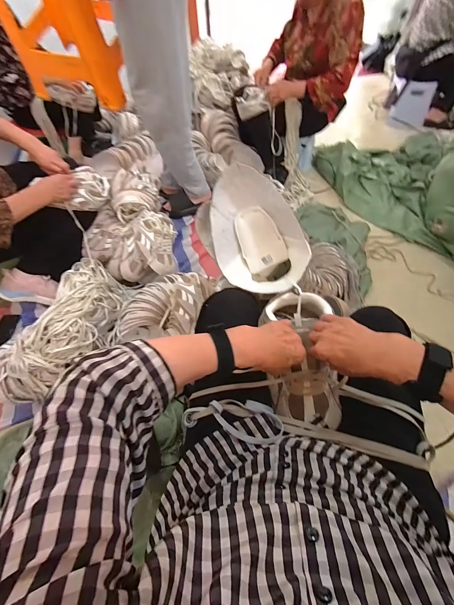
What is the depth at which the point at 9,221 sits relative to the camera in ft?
2.524

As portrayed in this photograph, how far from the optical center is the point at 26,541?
0.162 meters

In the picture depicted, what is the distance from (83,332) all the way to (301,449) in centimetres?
65.1

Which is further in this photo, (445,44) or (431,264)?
(445,44)

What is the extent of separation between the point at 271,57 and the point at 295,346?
1684 mm

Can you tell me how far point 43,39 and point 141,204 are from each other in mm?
961

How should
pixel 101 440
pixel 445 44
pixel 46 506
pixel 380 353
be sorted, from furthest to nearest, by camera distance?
pixel 445 44, pixel 380 353, pixel 101 440, pixel 46 506

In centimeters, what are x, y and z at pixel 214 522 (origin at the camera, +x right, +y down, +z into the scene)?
(-1.3, 21.8, 26.5)

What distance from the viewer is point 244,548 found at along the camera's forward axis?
23.5cm

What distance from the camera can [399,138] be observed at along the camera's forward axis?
1728 millimetres

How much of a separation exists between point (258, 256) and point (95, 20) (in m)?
1.067

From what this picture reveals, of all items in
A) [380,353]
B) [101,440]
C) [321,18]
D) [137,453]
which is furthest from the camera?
[321,18]

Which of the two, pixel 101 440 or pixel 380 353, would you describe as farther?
pixel 380 353

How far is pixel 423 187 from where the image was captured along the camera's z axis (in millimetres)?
1412

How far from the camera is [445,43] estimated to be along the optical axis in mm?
1623

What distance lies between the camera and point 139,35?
0.836 m

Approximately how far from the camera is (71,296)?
0.793 meters

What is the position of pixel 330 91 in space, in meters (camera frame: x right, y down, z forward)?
(0.483, -0.985, 1.253)

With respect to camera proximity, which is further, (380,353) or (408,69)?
(408,69)

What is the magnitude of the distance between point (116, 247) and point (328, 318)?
897 mm

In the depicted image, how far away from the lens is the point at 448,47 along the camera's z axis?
1632 mm

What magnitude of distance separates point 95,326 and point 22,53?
111.0 cm

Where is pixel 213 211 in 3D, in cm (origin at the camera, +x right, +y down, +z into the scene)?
(-2.6, -17.1, 50.2)
